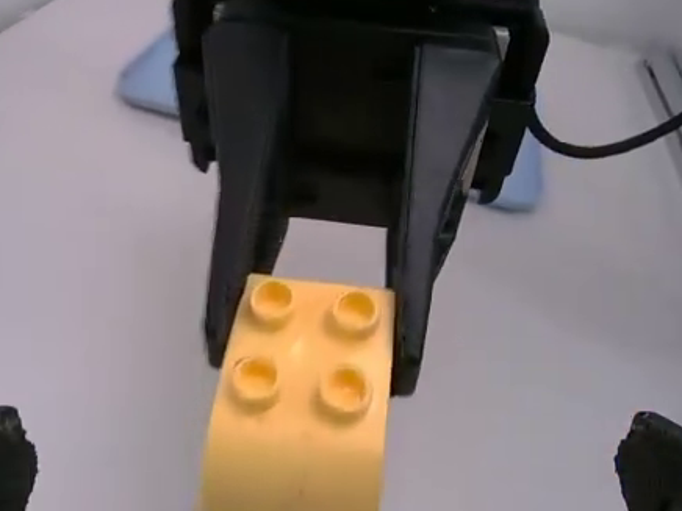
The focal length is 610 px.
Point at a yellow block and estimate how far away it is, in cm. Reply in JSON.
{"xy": [299, 422], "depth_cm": 10.4}
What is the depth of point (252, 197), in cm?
12.7
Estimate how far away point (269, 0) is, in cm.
15.6
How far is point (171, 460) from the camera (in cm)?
29.7
